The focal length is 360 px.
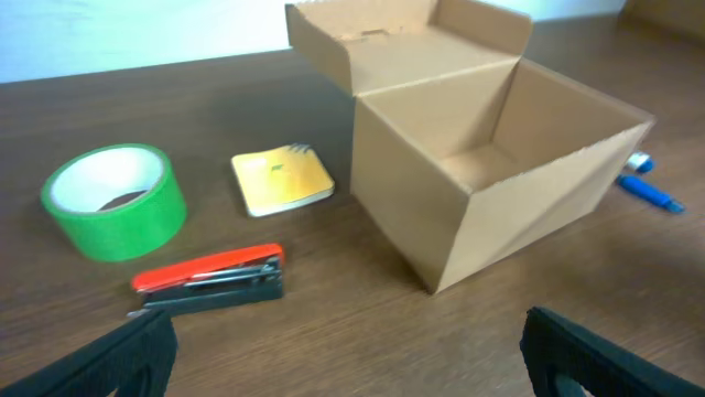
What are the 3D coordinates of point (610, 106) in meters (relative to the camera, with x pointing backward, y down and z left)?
(-0.301, -0.079, -0.219)

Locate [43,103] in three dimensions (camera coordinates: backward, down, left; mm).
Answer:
(-446, -121, 391)

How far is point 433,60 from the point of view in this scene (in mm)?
343

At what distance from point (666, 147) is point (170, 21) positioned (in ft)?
2.236

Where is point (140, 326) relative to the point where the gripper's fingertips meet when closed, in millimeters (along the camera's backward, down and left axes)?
(14, -4, 48)

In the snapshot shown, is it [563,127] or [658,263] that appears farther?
[563,127]

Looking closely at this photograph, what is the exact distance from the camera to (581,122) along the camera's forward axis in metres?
0.329

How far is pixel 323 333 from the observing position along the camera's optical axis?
0.805ft

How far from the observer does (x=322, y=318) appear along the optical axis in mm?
254

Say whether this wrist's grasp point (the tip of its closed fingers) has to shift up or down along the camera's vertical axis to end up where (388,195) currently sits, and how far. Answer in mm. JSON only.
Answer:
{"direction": "up", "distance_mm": 37}

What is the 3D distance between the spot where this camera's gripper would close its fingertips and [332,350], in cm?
15.8

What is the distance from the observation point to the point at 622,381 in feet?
0.204

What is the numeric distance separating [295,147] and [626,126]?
0.299 meters

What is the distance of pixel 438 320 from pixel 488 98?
0.770ft

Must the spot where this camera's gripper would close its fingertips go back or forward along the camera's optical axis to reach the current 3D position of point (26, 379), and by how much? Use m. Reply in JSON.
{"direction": "back", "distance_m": 0.035}

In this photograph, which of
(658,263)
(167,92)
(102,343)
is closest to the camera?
(102,343)

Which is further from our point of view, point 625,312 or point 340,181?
point 340,181

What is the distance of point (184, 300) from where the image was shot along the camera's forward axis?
242 millimetres

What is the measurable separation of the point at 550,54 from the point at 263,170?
574 millimetres

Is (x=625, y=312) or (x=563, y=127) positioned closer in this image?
(x=625, y=312)

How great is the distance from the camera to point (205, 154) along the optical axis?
382 mm

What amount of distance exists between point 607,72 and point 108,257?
736 millimetres

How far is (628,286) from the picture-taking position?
0.285 meters

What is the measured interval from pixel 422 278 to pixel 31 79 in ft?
1.918

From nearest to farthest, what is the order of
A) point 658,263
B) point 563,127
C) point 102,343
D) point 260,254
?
point 102,343, point 260,254, point 658,263, point 563,127

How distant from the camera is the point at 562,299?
0.273 m

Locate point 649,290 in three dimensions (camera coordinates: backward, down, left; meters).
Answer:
(-0.282, 0.073, -0.236)
